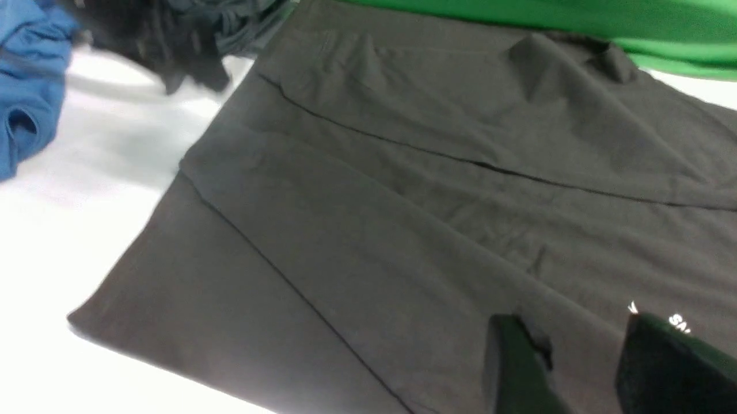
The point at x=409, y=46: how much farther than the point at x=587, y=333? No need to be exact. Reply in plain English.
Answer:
Along the optical axis, the point at x=409, y=46 is offset behind the point at x=587, y=333 by 8 inches.
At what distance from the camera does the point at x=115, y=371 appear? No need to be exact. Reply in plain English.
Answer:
The point at x=115, y=371 appears at a camera distance of 17 inches.
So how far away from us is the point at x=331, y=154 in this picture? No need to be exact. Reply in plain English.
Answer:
From the look of it, the point at x=331, y=154 is 21 inches from the camera.
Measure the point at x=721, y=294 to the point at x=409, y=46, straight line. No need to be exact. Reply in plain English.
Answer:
Measured in 3D, the distance from the point at x=721, y=294 to the point at x=409, y=46 is 16 inches.
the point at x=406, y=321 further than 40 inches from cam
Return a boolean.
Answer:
false
